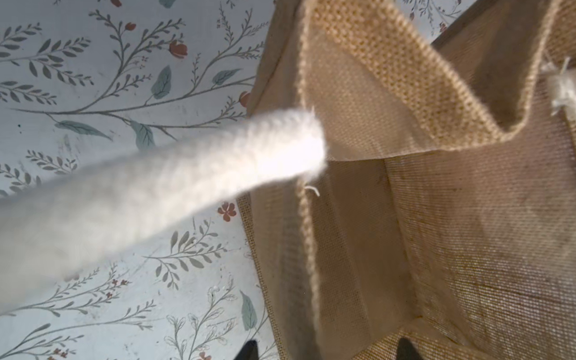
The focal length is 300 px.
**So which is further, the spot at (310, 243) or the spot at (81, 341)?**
the spot at (81, 341)

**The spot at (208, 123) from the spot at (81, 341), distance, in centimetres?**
approximately 20.0 cm

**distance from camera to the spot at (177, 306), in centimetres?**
approximately 28.0 cm

